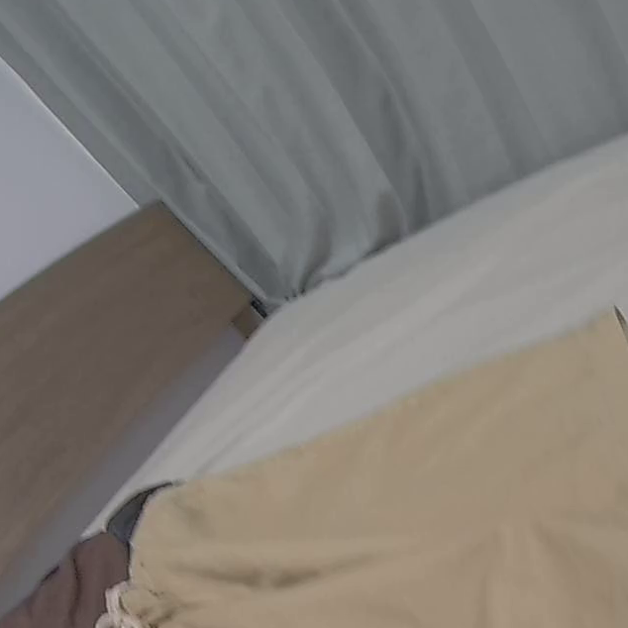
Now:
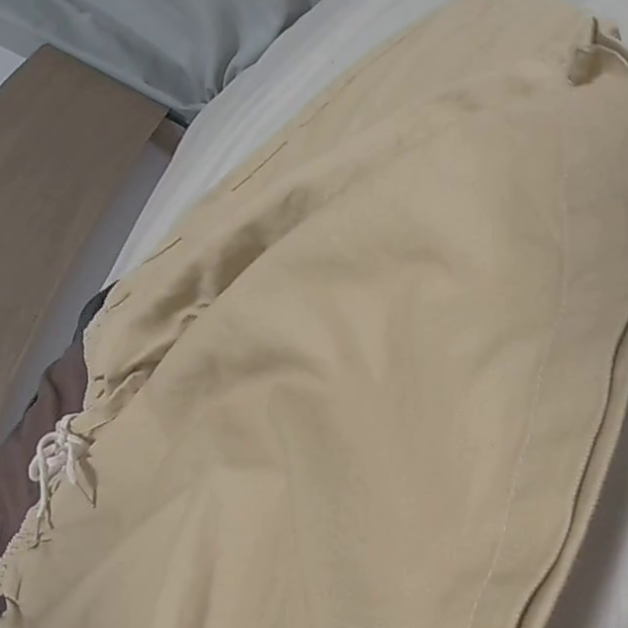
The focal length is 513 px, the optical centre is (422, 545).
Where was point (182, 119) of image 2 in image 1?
[263, 309]
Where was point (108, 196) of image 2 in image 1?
[178, 366]
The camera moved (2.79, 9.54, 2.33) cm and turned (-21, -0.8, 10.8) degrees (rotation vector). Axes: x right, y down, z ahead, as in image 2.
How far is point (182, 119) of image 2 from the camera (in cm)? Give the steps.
Match in image 1: (263, 309)
Lens distortion: too large to triangulate
Estimated depth: about 102.1 cm
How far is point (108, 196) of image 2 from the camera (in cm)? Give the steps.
Match in image 1: (178, 366)
Lens distortion: too large to triangulate
Estimated depth: about 91.7 cm
